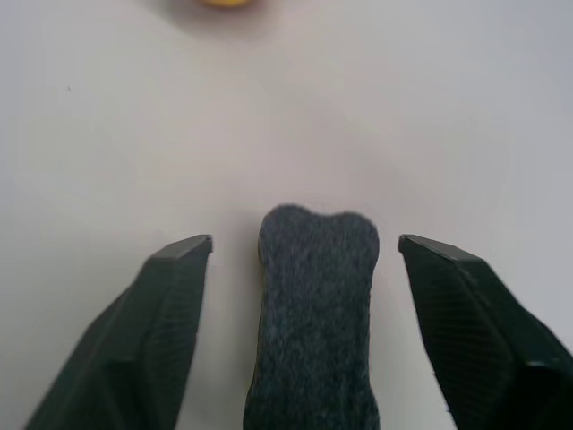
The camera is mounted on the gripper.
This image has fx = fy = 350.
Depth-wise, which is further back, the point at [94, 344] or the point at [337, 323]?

the point at [337, 323]

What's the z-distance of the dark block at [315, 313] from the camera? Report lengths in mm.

94 mm

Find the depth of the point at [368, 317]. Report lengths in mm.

99 mm

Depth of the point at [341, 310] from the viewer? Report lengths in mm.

96 mm

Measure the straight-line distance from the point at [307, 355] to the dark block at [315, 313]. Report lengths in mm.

11 mm

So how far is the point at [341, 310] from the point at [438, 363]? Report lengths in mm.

26 mm

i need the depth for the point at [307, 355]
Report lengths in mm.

87 mm

